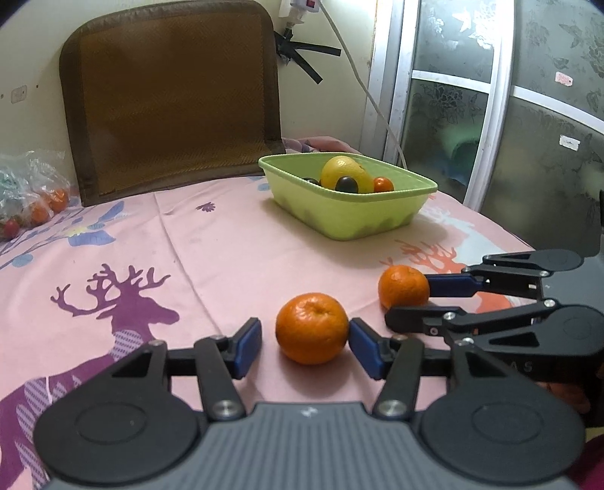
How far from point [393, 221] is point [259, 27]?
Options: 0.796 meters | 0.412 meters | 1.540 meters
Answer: 0.412 meters
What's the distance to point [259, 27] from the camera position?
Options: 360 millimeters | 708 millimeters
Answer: 360 millimeters
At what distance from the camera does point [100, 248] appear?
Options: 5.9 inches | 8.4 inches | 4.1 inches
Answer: 8.4 inches
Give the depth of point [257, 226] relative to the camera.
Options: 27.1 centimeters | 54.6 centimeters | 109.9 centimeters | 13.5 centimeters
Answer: 27.1 centimeters
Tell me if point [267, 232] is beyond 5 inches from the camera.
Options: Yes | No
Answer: Yes
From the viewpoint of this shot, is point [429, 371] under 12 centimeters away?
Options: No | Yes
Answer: Yes
